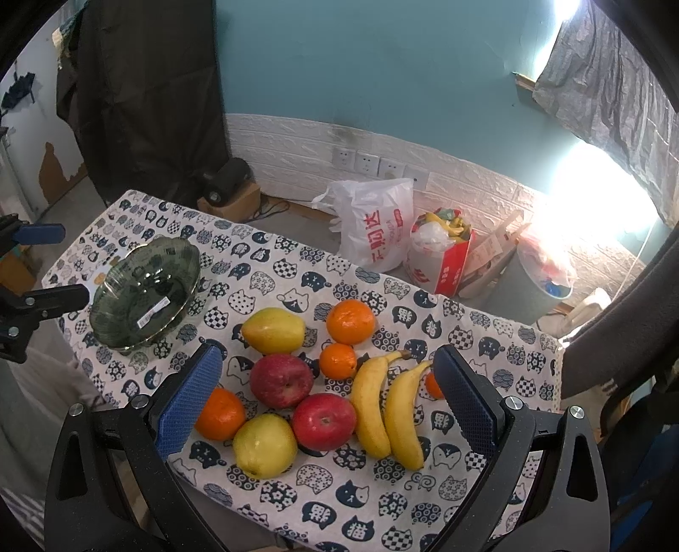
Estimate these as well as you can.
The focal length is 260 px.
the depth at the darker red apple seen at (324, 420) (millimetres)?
247 mm
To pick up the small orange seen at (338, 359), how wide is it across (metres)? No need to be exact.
0.05 m
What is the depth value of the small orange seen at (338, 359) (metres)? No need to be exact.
0.31 m
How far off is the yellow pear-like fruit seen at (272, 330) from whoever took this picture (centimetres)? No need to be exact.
31 cm
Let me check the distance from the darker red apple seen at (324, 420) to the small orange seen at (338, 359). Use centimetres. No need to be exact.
8 cm
